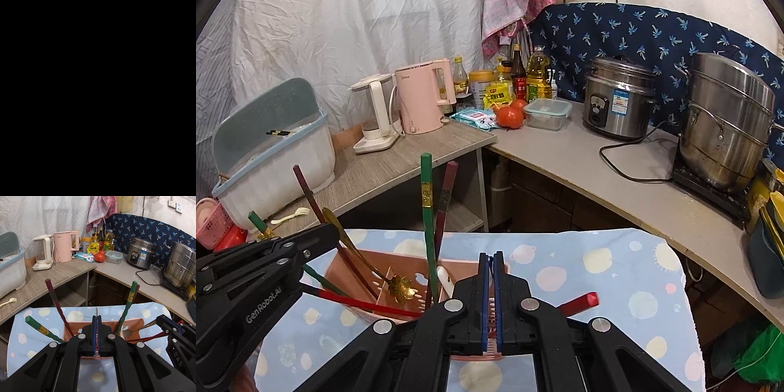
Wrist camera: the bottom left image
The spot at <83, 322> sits nineteen centimetres from the camera.
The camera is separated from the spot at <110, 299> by eighty-seven centimetres.
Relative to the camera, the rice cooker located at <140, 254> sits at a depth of sixty-six centimetres.
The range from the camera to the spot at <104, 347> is seven centimetres.
